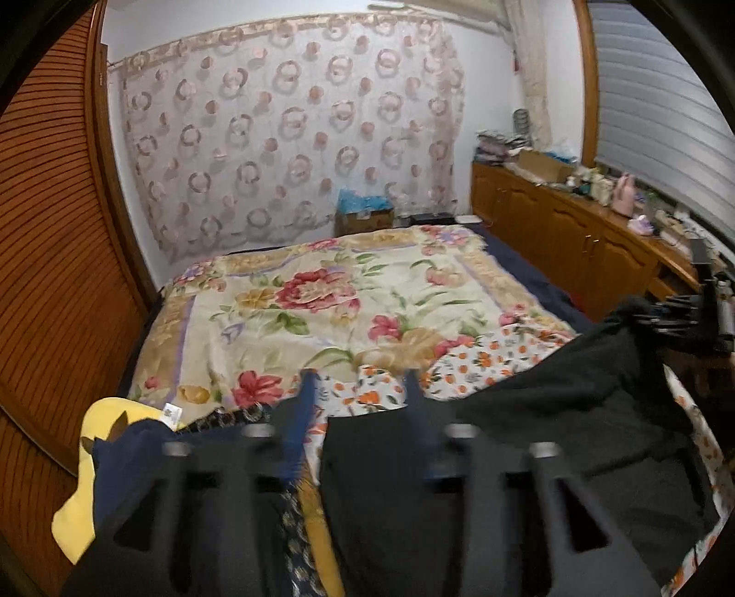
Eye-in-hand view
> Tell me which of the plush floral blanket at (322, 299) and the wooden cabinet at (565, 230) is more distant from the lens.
the wooden cabinet
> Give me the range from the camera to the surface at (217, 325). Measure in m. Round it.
0.71 metres
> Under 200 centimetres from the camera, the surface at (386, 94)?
yes
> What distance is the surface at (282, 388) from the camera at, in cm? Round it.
53 centimetres
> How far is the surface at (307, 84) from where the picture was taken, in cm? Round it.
124 centimetres
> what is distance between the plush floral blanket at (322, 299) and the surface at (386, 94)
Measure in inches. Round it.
56 inches
